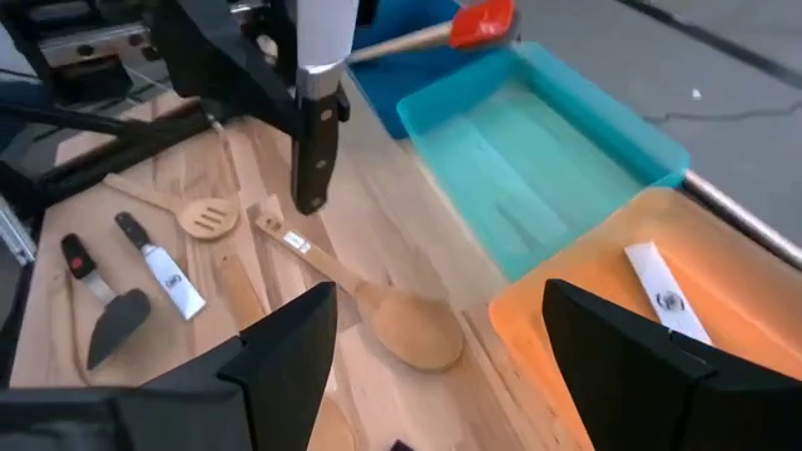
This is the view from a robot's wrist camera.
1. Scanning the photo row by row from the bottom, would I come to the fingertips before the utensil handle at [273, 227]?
yes
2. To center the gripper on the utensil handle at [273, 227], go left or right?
left
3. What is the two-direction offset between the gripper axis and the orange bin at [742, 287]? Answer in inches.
10.0 right; 4.0 down
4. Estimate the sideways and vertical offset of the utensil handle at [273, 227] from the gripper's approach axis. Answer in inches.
7.0 left; 4.7 down
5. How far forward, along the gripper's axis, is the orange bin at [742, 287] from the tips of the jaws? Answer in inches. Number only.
7.4
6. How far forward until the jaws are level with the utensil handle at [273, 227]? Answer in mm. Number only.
369
